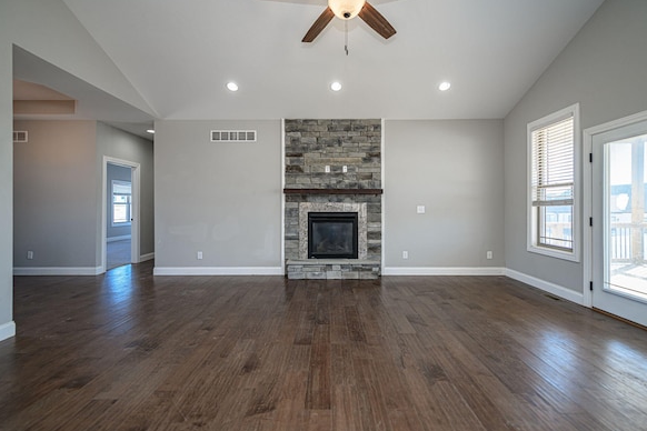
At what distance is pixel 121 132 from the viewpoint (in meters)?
6.37

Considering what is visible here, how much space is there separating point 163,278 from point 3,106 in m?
3.16

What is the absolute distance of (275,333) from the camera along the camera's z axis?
292cm

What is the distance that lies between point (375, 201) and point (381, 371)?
352 centimetres

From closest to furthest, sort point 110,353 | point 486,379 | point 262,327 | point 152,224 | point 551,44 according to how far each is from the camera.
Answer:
point 486,379 < point 110,353 < point 262,327 < point 551,44 < point 152,224

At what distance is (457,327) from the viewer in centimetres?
307

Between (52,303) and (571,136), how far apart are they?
657 cm

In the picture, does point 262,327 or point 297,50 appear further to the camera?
point 297,50

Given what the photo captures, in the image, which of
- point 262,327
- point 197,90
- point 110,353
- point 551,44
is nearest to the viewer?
point 110,353

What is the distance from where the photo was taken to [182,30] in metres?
3.88

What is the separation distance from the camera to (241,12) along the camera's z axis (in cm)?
369

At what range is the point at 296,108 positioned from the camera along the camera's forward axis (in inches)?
206

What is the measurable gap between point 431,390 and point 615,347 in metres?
1.81

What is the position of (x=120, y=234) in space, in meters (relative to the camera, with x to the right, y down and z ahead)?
(-6.99, 0.67, 11.33)

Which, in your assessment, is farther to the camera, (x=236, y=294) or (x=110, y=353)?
(x=236, y=294)

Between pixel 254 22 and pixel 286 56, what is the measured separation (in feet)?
1.93

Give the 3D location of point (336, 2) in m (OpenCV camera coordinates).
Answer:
(0.10, -1.57, 2.39)

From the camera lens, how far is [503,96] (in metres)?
4.86

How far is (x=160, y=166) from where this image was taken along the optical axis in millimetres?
5507

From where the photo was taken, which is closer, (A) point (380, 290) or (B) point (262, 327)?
(B) point (262, 327)

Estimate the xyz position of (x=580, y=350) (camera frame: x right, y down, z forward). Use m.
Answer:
(2.03, 1.06, 2.55)

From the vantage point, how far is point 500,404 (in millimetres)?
1835

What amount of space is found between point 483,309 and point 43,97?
7044 millimetres
